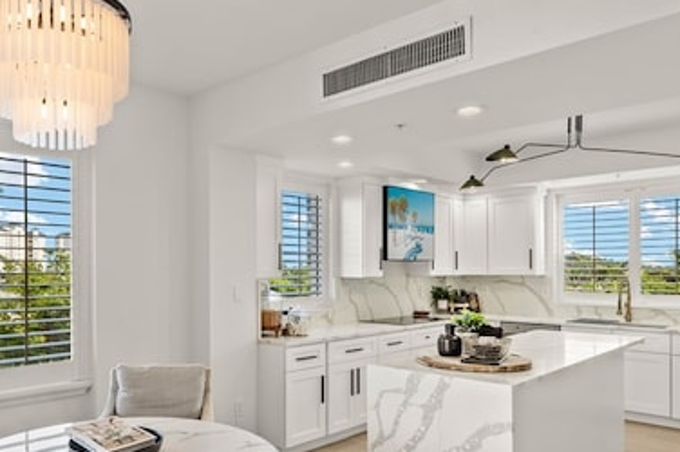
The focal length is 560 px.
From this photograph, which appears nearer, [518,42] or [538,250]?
[518,42]

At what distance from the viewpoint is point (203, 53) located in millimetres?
3259

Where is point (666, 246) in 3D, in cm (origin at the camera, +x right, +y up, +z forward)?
(297, -22, 572)

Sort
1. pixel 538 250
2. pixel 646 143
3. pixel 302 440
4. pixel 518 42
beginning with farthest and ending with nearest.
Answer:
pixel 538 250 > pixel 646 143 > pixel 302 440 > pixel 518 42

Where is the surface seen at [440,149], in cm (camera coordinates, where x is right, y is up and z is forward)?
(87, 68, 536)

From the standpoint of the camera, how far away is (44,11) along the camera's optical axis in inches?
61.0

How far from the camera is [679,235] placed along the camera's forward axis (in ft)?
18.6

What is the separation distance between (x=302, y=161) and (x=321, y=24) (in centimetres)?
178

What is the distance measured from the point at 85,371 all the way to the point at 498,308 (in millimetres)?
4759

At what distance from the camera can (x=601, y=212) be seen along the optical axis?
610 centimetres

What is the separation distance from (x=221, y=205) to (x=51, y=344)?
1.47 m

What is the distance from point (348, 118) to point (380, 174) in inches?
85.3

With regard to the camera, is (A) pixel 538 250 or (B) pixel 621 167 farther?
(A) pixel 538 250

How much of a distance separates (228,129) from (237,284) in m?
1.11

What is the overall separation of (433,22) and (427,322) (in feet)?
11.0

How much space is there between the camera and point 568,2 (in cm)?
243

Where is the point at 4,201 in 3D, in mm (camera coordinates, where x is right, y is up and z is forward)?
(-1937, 146, 3017)

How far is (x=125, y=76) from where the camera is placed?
179 centimetres

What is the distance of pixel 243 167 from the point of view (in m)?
4.12

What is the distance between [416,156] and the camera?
17.0ft

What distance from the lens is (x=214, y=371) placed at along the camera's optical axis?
3.78m

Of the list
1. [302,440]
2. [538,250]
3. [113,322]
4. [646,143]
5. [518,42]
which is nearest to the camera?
[518,42]

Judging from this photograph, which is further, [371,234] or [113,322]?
[371,234]
